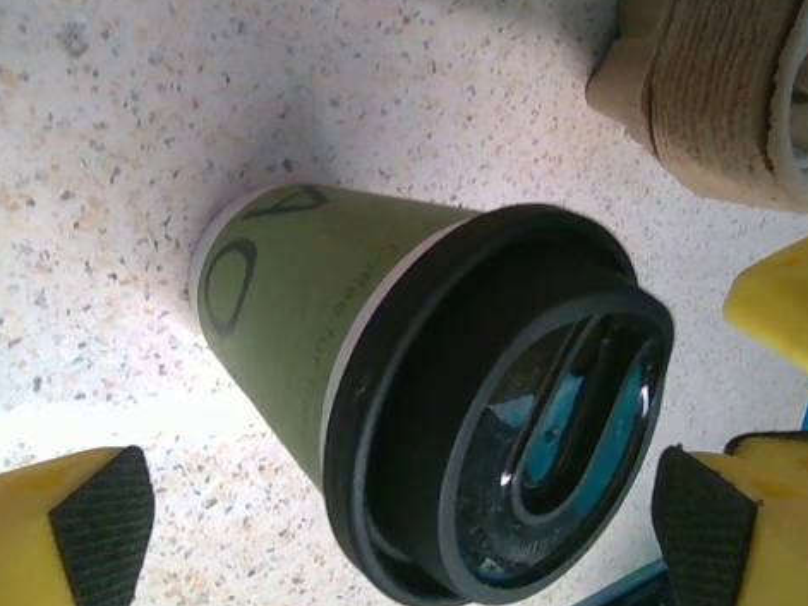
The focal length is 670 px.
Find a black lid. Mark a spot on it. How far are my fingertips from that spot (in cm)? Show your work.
Where the fingertips would meet: at (403, 483), depth ≈ 9.3 cm
Black lid: at (503, 423), depth ≈ 12.2 cm
Forward = object depth − fingertip depth = 12.2 − 9.3 = 2.9 cm
Right of the fingertips ≈ 1.9 cm
Down from the fingertips ≈ 0.0 cm
Total distance = √(forward² + right² + down²) = √(2.9² + 1.9² + 0.0²) = 3.5 cm
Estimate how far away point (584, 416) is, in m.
0.142
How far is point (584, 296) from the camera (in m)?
0.122
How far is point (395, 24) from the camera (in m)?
0.231
